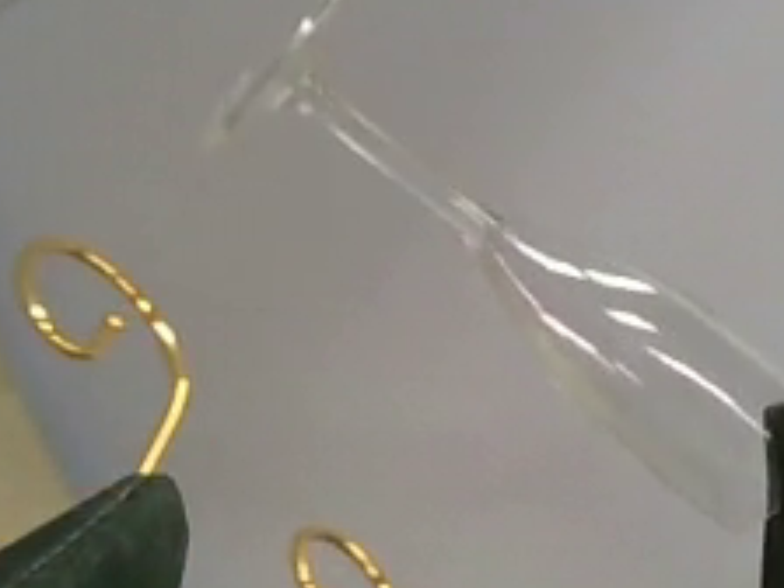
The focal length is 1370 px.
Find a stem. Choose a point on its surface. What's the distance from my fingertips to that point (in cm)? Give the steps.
Where the fingertips would meet: at (502, 503), depth ≈ 14.8 cm
Stem: at (369, 141), depth ≈ 84.7 cm
Forward = object depth - fingertip depth = 84.7 - 14.8 = 69.9 cm
Right of the fingertips ≈ -12.1 cm
Down from the fingertips ≈ -10.7 cm
Straight-line distance = √(forward² + right² + down²) = √(69.9² + (-12.1)² + (-10.7)²) = 71.7 cm
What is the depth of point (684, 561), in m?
0.801
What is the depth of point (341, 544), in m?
0.838
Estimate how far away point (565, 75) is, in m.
0.822
